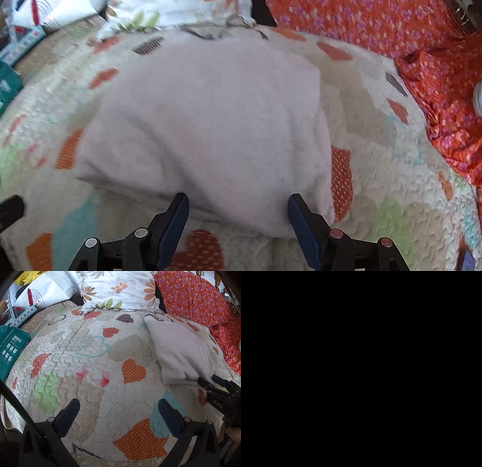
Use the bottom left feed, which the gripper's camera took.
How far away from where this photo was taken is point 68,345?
246mm

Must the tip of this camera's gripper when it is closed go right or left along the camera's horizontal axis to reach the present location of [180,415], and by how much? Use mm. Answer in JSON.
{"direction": "right", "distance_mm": 57}

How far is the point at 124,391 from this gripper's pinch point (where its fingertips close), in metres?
0.041

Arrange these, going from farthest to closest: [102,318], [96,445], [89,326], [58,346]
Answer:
[102,318]
[89,326]
[58,346]
[96,445]

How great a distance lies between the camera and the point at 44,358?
8.14 inches

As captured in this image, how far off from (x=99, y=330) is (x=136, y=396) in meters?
0.247

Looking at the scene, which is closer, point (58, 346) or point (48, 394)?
point (48, 394)

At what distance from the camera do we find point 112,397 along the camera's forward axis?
16.1 cm

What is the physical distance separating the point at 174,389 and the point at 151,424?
8.9 cm

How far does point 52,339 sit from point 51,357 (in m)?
0.103

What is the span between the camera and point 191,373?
14.7 centimetres

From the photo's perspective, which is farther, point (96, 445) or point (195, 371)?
point (195, 371)

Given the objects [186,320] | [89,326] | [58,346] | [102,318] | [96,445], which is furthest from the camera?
[186,320]

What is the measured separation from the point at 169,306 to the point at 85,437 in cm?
70.6

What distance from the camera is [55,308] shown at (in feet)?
1.311

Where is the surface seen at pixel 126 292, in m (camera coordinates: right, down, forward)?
(0.034, -0.374, 0.318)

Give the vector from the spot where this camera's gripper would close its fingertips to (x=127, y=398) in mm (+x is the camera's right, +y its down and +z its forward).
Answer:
(14, 12, 33)

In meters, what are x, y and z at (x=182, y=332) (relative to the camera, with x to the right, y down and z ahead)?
(0.205, -0.127, 0.230)

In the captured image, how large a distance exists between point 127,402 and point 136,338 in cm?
19.1

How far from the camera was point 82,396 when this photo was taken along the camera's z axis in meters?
0.159

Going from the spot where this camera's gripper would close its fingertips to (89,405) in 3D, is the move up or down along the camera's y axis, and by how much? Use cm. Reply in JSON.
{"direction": "down", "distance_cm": 2.4}

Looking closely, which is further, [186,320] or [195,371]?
[186,320]

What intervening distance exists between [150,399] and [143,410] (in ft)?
0.082

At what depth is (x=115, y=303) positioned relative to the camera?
0.359 meters

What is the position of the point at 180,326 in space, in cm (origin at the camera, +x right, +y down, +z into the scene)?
(23.5, -17.5, 26.4)

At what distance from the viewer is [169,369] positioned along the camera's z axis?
6.29 inches

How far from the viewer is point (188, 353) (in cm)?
17.1
